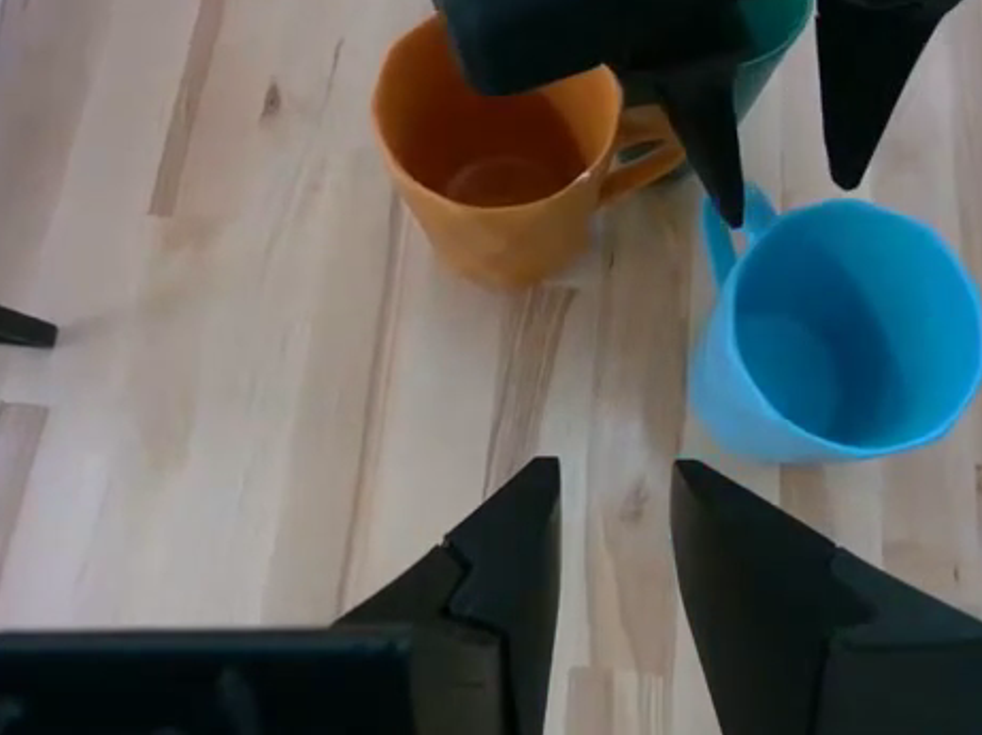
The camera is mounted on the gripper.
[request] Which half of the picture (left or right) would you mask so that the light blue mug near (836, 373) disappears?
[reply] right
[request] When the orange mug near (499, 158) and the light blue mug near (836, 373) are slid together sideways, which edge of the light blue mug near (836, 373) makes contact, right or left?
[reply] left
